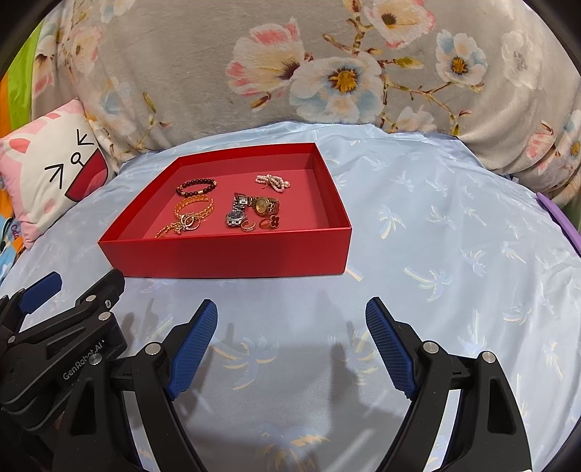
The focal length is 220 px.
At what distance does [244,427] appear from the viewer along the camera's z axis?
0.099m

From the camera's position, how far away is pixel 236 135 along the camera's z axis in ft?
1.563

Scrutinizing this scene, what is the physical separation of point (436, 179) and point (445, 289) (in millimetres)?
251

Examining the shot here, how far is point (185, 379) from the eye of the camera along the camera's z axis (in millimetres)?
67

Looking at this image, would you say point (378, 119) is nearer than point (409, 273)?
No

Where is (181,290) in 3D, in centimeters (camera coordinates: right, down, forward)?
(-10.1, 4.2, 18.4)

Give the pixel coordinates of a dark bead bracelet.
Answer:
[195, 187]

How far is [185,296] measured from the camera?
179mm

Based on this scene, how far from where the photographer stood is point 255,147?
0.344 metres

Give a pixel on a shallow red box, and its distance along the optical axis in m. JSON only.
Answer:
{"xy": [232, 258], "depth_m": 0.177}

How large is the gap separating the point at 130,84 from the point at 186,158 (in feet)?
1.110

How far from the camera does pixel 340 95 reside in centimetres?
43.1

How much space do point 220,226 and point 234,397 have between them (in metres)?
0.191

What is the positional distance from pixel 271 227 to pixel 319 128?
1.039 ft

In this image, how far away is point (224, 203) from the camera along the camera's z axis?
0.976ft

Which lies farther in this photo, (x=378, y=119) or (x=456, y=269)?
(x=378, y=119)

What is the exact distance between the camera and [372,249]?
216 mm

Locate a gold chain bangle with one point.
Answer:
(194, 208)

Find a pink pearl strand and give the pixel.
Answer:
(272, 182)

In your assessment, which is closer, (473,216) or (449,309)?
(449,309)

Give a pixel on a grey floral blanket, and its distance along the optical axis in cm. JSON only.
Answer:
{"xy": [291, 65], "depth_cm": 37.6}

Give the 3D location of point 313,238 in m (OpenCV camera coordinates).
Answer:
(0.016, -0.004, 0.166)
